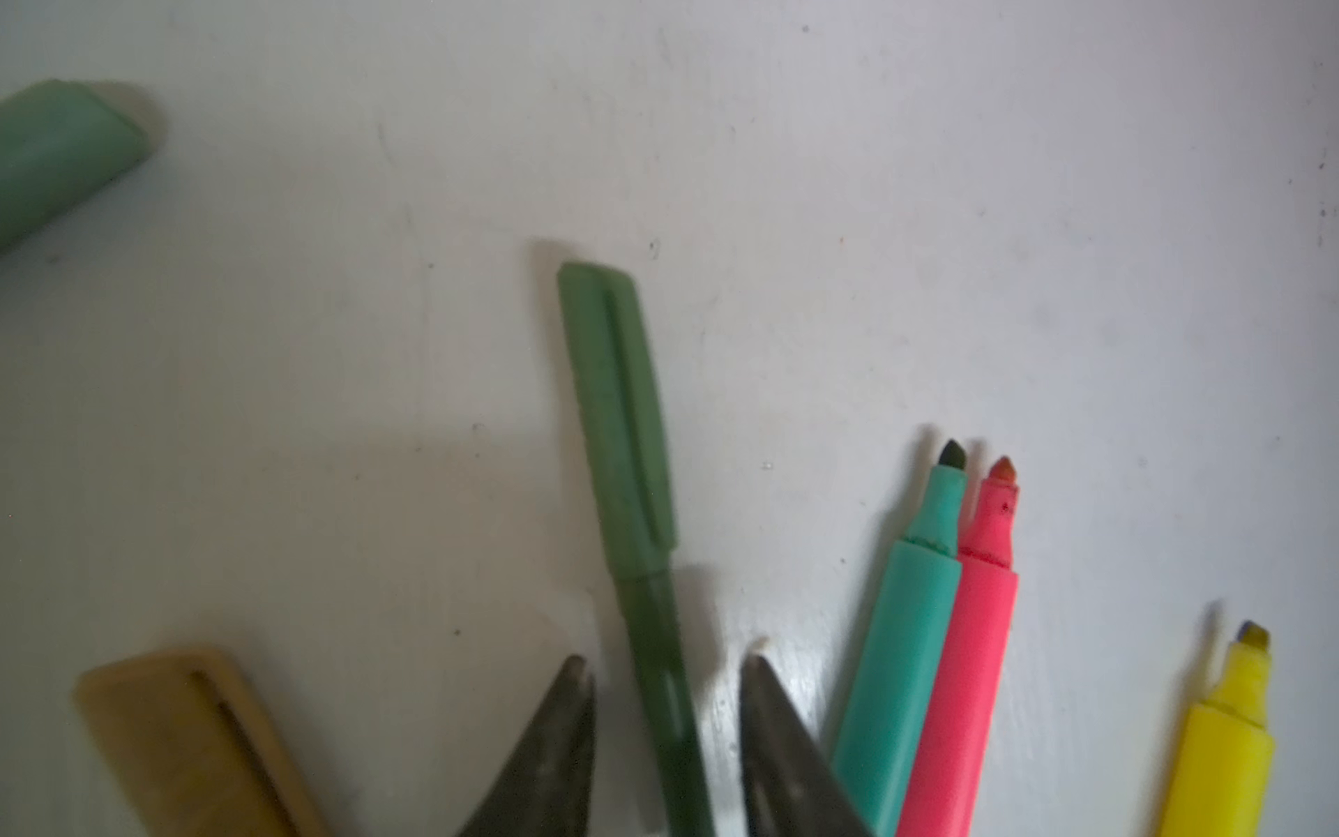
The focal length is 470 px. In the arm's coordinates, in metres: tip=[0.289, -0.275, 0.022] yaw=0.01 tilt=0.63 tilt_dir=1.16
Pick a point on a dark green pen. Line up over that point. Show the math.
Dark green pen: at (657, 674)
Going straight down, the gripper lands at: (666, 679)
Gap right in the image: about -0.001 m
Gap up in the image: about 0.001 m
Image right, in the arm's axes = (cos(yaw), sin(yaw)) = (cos(0.01), sin(0.01)) = (1.000, 0.010)
Image up, in the arm's axes = (-sin(yaw), cos(yaw)) = (-0.010, 1.000)
Move = gap right * image right + gap up * image up = -0.001 * (1.000, 0.010) + 0.001 * (-0.010, 1.000) = (-0.001, 0.001) m
Target = tip + move = (0.289, -0.275) + (-0.001, 0.001) = (0.288, -0.274) m
Distance to move = sqrt((-0.001)^2 + 0.001^2) = 0.001 m
Lined up before moving (within 0.02 m)? 0.001 < 0.02, so yes
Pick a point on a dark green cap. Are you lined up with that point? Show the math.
Dark green cap: at (618, 412)
Going straight down, the gripper lands at: (666, 679)
Gap right in the image: about -0.010 m
Gap up in the image: about 0.051 m
Image right, in the arm's axes = (cos(yaw), sin(yaw)) = (cos(0.01), sin(0.01)) = (1.000, 0.010)
Image up, in the arm's axes = (-sin(yaw), cos(yaw)) = (-0.010, 1.000)
Move = gap right * image right + gap up * image up = -0.010 * (1.000, 0.010) + 0.051 * (-0.010, 1.000) = (-0.011, 0.051) m
Target = tip + move = (0.289, -0.275) + (-0.011, 0.051) = (0.278, -0.224) m
Distance to move = sqrt((-0.011)^2 + 0.051^2) = 0.052 m
Lined up (within 0.02 m)? 0.052 >= 0.02, so no
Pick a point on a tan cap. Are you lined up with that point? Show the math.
Tan cap: at (187, 731)
Going straight down, the gripper lands at: (666, 679)
Gap right in the image: about -0.080 m
Gap up in the image: about 0.001 m
Image right, in the arm's axes = (cos(yaw), sin(yaw)) = (cos(0.01), sin(0.01)) = (1.000, 0.010)
Image up, in the arm's axes = (-sin(yaw), cos(yaw)) = (-0.010, 1.000)
Move = gap right * image right + gap up * image up = -0.080 * (1.000, 0.010) + 0.001 * (-0.010, 1.000) = (-0.080, 0.000) m
Target = tip + move = (0.289, -0.275) + (-0.080, 0.000) = (0.209, -0.275) m
Distance to move = sqrt((-0.080)^2 + 0.000^2) = 0.080 m
Lined up (within 0.02 m)? 0.080 >= 0.02, so no
